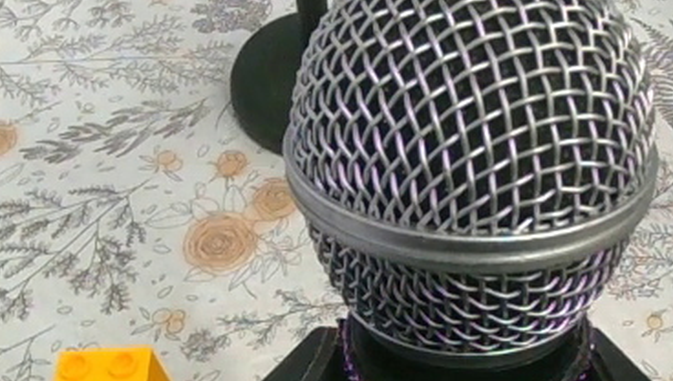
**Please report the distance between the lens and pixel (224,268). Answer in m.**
The camera is 0.437 metres from pixel (224,268).

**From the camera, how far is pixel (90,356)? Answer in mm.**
Around 291 millimetres.

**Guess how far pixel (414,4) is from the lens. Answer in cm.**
I'd say 9.6 centimetres.

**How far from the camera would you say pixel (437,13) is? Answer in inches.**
Pixel (437,13) sits about 3.7 inches away.

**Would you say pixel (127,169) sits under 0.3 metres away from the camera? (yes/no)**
no

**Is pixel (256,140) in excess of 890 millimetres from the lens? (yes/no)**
no

